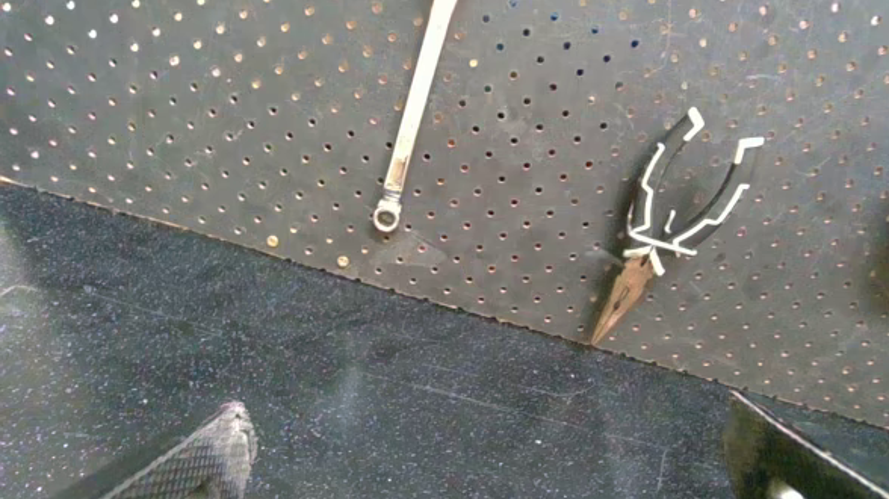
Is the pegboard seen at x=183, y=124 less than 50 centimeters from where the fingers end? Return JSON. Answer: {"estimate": true}
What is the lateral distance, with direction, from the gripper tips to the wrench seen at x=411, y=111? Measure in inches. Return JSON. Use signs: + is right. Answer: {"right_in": -2.2}
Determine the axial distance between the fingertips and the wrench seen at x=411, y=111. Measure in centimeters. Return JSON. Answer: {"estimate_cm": 24.8}
